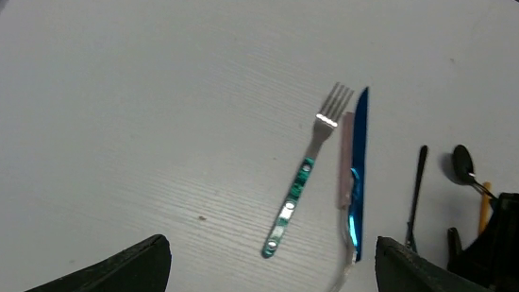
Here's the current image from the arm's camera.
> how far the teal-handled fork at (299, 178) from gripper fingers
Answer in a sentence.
Right now, the teal-handled fork at (299, 178) is 25.1 cm from the gripper tips.
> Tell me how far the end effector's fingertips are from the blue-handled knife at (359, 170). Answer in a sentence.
The distance separating the blue-handled knife at (359, 170) from the fingertips is 29.7 cm.
